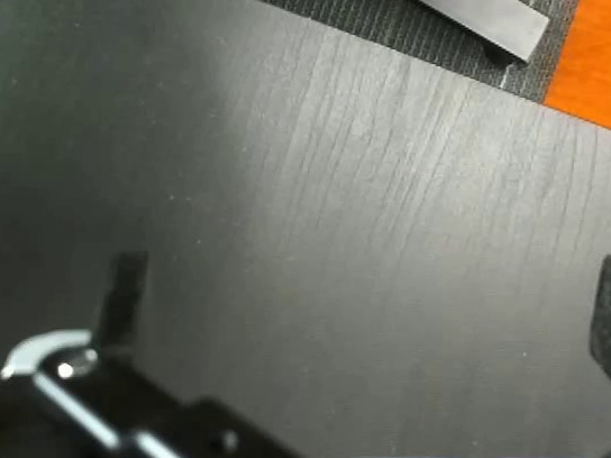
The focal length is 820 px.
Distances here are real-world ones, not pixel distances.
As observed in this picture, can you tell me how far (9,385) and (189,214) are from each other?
28.2cm

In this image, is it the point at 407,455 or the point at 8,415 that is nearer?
the point at 8,415

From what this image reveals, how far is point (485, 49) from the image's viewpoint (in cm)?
124.5

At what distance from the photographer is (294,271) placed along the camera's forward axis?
40.9 cm

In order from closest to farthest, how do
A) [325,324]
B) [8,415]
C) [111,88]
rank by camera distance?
[8,415] → [111,88] → [325,324]

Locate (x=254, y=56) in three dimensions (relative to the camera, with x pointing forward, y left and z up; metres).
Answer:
(0.402, 0.026, 0.085)

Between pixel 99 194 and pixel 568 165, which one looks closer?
pixel 99 194

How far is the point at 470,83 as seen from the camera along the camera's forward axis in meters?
0.425

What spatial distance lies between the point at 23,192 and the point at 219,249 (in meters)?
0.098

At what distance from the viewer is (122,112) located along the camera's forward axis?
38.9 centimetres

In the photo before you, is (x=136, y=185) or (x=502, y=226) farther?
(x=502, y=226)

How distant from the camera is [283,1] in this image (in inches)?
46.82

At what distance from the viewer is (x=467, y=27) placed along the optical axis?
1186 millimetres

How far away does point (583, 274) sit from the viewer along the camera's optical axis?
0.437 meters

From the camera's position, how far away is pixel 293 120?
1.334 feet

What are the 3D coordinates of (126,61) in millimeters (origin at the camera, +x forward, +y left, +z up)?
(389, 87, 81)

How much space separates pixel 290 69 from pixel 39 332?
6.98 inches

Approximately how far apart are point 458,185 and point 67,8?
21.1 cm

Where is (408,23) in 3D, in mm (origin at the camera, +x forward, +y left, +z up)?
(1220, -148, 303)

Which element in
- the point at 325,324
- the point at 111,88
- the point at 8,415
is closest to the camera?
the point at 8,415

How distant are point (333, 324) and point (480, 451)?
0.100 metres

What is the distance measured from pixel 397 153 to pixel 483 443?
0.501 ft

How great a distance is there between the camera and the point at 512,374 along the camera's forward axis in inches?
17.02
